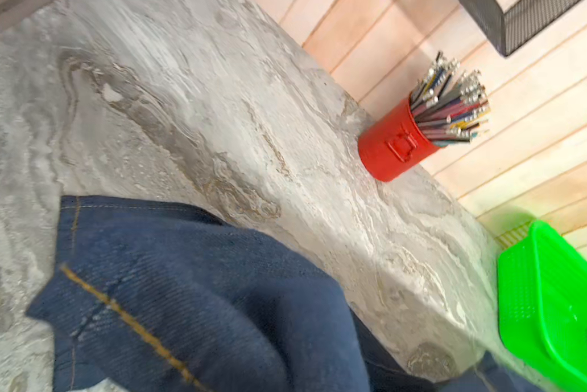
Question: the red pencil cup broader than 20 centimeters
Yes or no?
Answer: no

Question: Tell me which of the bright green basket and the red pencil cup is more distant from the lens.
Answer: the bright green basket

